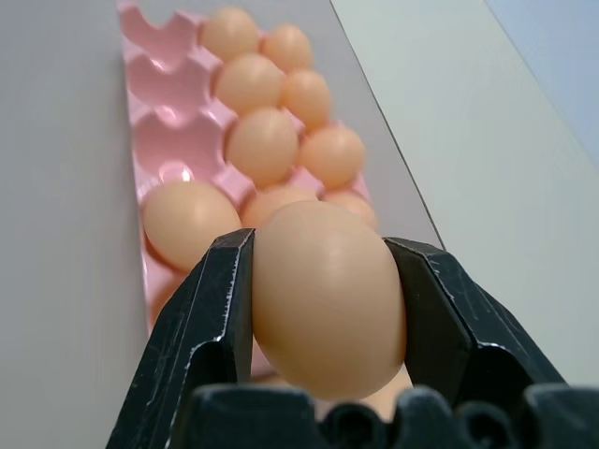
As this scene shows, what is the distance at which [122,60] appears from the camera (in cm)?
25.9

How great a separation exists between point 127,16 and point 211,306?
25.4 centimetres

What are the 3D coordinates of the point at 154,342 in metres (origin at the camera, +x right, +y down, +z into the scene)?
(-0.023, 0.020, 0.061)

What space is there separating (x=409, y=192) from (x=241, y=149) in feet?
0.578

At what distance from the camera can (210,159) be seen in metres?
0.222

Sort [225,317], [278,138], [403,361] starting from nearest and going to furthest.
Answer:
[225,317] < [403,361] < [278,138]

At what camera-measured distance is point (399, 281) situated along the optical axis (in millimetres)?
85

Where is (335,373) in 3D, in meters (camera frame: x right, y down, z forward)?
(0.009, 0.032, 0.079)

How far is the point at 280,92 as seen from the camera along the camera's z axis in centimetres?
25.9

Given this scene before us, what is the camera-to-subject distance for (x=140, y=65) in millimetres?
230

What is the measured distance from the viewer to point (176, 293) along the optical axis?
0.069 metres

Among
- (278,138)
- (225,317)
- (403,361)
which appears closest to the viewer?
(225,317)

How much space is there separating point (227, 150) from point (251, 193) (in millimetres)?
33

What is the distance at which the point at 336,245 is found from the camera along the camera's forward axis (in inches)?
3.29

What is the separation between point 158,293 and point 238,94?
5.50 inches

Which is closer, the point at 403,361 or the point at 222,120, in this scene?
the point at 403,361

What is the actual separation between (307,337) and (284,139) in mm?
168

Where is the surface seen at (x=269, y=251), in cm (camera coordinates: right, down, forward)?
(-0.6, 0.6, 8.7)

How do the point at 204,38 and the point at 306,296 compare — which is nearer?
the point at 306,296

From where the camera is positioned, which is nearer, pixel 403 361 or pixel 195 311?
pixel 195 311

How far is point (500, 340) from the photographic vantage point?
61 millimetres

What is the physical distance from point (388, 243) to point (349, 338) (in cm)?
2.8

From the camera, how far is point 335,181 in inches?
9.61
